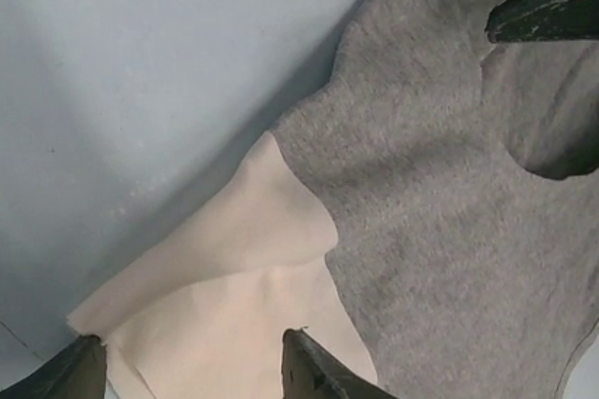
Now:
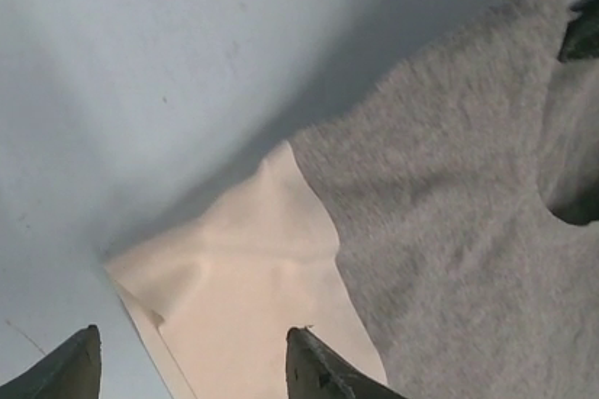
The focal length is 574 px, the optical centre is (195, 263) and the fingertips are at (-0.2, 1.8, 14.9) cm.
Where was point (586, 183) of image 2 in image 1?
[574, 139]
